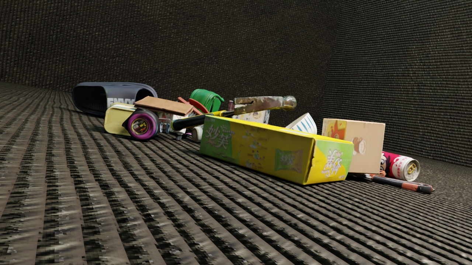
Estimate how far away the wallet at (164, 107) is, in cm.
68.6
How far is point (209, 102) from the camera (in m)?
0.992
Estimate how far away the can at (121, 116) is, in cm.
66.6
